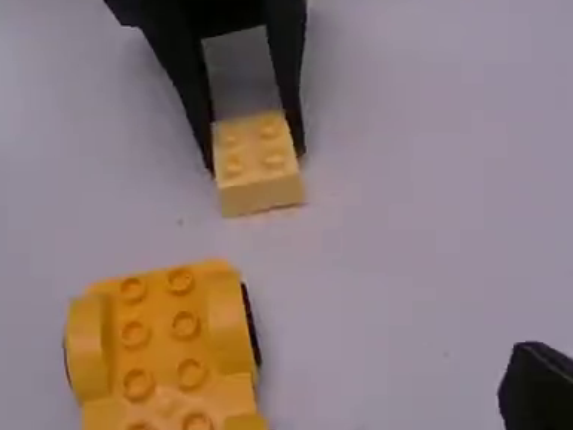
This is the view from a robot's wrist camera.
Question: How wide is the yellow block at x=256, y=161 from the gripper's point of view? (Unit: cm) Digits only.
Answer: 3

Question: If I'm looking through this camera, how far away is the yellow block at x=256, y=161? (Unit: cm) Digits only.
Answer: 23

